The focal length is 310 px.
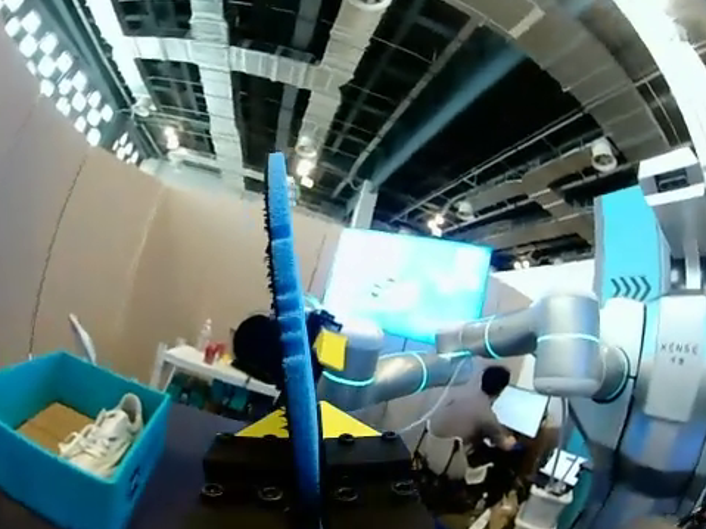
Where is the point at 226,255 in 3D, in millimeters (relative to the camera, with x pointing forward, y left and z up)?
(2331, 1000, 79)

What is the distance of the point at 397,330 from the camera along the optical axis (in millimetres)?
1885

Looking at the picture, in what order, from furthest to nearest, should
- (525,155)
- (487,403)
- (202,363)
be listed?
(525,155) → (487,403) → (202,363)

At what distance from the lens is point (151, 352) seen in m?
2.087

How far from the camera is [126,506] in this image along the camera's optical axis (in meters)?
0.242

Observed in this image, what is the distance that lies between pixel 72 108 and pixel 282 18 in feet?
13.820

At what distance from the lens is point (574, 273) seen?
2824 mm

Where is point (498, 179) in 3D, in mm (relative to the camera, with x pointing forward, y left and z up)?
(6131, -3223, 1881)

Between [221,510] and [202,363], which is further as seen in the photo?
[202,363]

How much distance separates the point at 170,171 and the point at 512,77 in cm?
791.4

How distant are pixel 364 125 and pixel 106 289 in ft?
18.719

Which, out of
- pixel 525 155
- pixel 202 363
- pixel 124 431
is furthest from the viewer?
pixel 525 155

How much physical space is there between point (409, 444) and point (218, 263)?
2053 millimetres

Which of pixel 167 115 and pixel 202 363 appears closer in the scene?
pixel 202 363

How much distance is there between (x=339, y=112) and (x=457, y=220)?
403.2cm

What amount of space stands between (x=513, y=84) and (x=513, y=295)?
11.764 ft

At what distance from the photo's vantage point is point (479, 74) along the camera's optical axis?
3.839 metres

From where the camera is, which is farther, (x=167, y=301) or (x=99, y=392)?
(x=167, y=301)

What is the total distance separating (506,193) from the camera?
6.227 m

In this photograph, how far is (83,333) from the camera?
98.6 centimetres

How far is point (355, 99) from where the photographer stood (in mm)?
5499

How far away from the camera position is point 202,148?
669.6cm

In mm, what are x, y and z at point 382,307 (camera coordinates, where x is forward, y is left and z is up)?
(1953, -188, -267)
